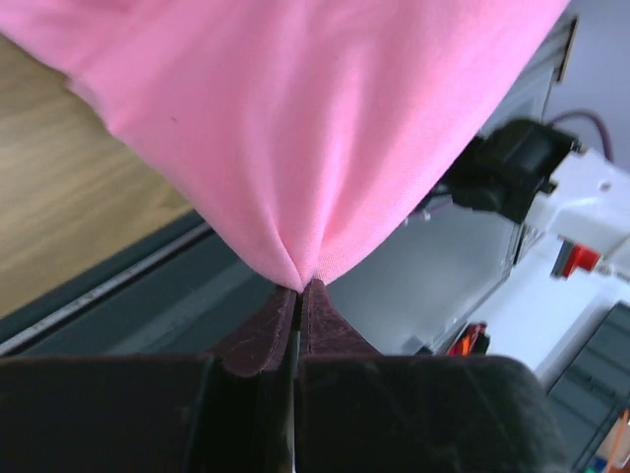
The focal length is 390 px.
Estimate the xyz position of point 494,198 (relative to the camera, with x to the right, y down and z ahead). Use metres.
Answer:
(0.156, -0.038, 0.338)

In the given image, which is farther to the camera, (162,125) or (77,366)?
(162,125)

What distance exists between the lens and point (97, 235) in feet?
0.826

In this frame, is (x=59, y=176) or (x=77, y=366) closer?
(x=77, y=366)

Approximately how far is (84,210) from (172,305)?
0.358 ft

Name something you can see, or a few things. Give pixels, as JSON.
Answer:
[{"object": "pink shirt", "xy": [315, 119]}]

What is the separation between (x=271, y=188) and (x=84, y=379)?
12.3 centimetres

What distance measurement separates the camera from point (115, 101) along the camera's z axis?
20.9 cm

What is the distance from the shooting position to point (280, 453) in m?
0.075

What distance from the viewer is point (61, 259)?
0.801 ft

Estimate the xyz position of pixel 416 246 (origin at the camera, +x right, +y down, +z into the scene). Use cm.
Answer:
(14.3, 0.7, 55.5)

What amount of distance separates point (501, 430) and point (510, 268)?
104.9 centimetres

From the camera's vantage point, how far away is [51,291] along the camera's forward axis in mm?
250

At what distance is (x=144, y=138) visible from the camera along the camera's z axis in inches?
8.22

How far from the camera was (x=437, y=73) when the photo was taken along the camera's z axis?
0.501 ft

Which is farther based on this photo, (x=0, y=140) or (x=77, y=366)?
(x=0, y=140)

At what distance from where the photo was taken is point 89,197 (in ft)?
0.778

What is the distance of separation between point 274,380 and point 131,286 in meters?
0.266
